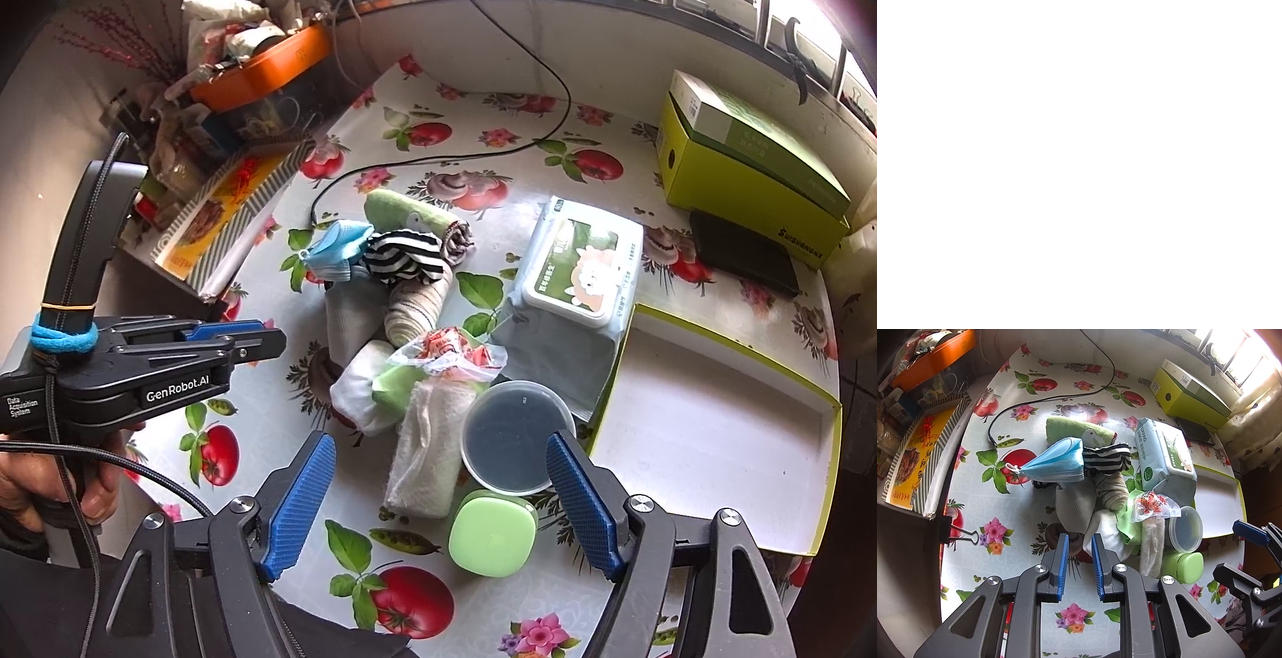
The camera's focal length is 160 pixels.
> How much more distant from the viewpoint is pixel x=1116, y=367 than the grey ribbed sock at x=1075, y=504?
172 mm
> Depth-wise, which is further back, the flower-and-tomato printed oilcloth table at x=983, y=506 or the white folded cloth at x=1104, y=531?
the flower-and-tomato printed oilcloth table
> Which one is less deep in the scene, the blue pleated face mask at x=1054, y=465 or pixel x=1211, y=486?
the blue pleated face mask at x=1054, y=465
> I need to know: is pixel x=1052, y=446 nearer the camera than pixel x=1103, y=417 is? Yes or no?
yes
